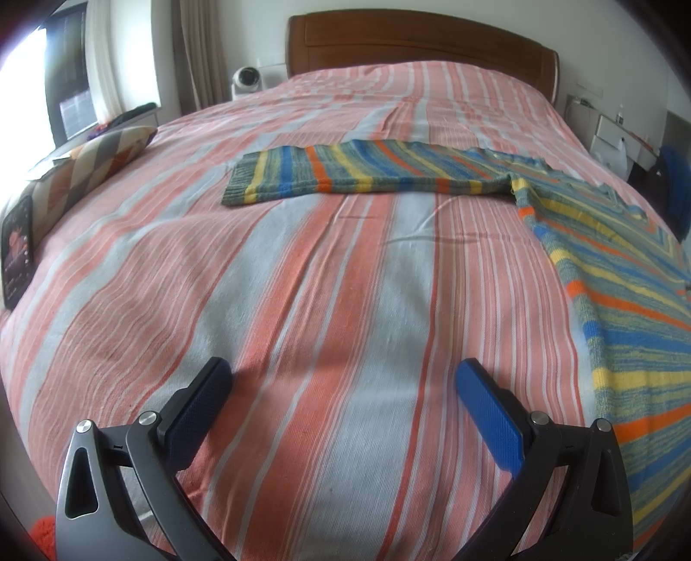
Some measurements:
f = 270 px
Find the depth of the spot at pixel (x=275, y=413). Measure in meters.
0.081

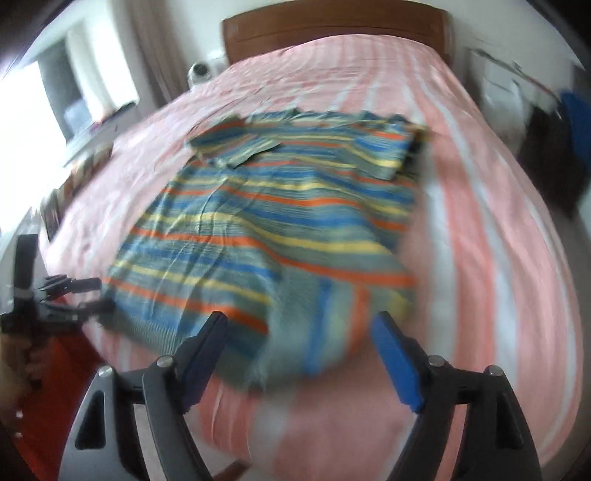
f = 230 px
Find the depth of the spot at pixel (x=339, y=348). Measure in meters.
0.150

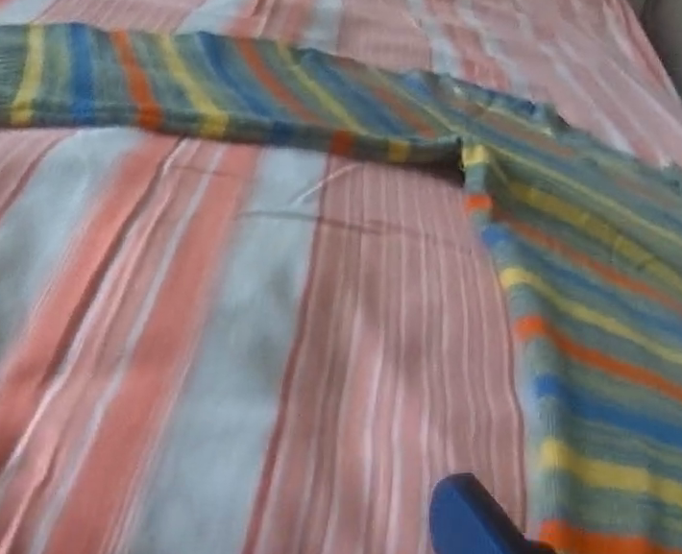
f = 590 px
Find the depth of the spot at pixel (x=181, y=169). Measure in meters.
0.220

